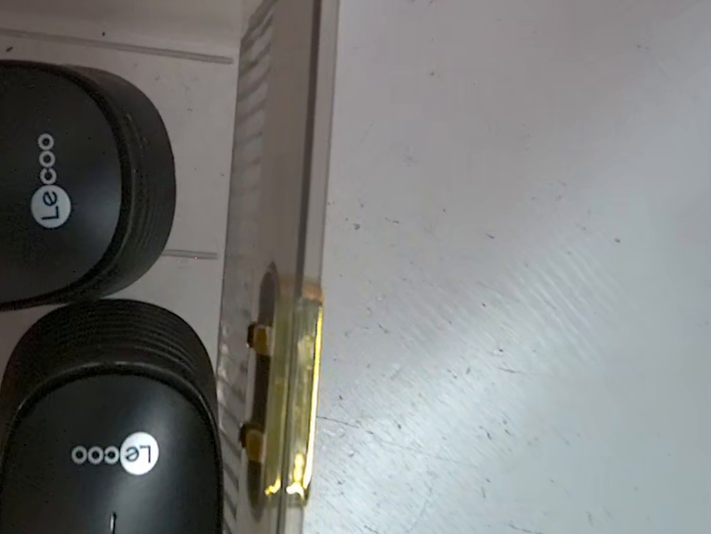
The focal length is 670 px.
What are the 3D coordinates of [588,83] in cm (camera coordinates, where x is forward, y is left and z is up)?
(32.9, -9.5, 7.6)

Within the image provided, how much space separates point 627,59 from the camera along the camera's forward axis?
335mm

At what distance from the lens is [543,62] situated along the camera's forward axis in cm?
32.2

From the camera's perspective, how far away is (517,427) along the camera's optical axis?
320mm

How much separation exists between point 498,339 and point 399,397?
0.049m

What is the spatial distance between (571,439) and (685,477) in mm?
54

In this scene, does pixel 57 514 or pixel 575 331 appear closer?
pixel 57 514

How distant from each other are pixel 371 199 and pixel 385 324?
5.0cm

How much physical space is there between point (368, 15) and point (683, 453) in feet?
0.734

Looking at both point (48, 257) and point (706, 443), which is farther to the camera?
point (706, 443)

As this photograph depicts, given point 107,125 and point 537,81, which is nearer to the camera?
point 107,125

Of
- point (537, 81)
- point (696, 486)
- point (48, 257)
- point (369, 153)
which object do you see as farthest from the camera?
point (696, 486)

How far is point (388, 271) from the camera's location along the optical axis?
0.985 ft

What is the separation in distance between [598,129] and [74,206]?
0.823ft

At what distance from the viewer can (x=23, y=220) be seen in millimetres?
144

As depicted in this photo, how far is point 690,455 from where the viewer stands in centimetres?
34.6

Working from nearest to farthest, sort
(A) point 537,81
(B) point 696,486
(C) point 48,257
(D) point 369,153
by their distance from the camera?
(C) point 48,257 → (D) point 369,153 → (A) point 537,81 → (B) point 696,486

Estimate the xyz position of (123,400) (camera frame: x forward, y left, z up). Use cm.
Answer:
(15.2, 5.5, -3.0)

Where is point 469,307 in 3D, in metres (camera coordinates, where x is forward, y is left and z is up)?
(0.312, -0.044, -0.015)

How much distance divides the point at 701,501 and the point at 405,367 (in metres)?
0.142

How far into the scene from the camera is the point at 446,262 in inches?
12.15

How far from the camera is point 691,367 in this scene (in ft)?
1.131

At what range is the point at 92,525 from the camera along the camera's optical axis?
0.497ft
